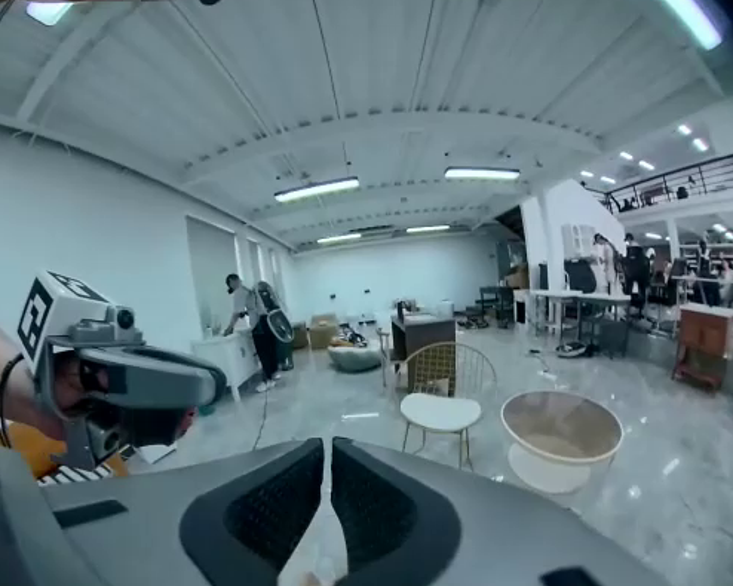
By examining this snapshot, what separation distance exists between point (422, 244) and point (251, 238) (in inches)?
157.91

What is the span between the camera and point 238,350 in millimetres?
2401

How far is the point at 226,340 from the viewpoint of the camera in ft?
7.20

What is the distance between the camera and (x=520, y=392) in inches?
75.42

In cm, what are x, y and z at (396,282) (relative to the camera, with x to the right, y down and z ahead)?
(76.1, -26.4, 565.9)

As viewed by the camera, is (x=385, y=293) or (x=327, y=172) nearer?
(x=327, y=172)

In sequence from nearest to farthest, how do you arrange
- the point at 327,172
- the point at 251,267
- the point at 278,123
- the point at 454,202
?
the point at 278,123 → the point at 327,172 → the point at 251,267 → the point at 454,202

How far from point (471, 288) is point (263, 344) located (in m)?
5.23

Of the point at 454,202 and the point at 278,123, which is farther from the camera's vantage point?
the point at 454,202

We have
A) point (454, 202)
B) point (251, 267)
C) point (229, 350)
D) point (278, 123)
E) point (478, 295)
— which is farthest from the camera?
point (478, 295)

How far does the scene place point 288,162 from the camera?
2.69 m

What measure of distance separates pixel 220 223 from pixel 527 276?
6300mm

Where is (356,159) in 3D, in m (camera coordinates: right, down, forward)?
(-0.091, -1.886, 2.992)

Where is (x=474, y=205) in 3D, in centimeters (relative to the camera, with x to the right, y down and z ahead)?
(262.0, -214.6, 522.9)

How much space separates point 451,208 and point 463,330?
2954 millimetres

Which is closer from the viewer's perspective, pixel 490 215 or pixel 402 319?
pixel 402 319

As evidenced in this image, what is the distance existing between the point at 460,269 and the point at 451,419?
5.36 m

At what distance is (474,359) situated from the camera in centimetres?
305.8

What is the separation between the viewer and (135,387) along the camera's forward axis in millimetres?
83

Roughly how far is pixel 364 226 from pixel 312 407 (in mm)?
4315

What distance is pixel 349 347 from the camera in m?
3.02

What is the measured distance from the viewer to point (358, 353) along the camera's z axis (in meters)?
2.96

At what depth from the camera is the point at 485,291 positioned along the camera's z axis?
5.41 m
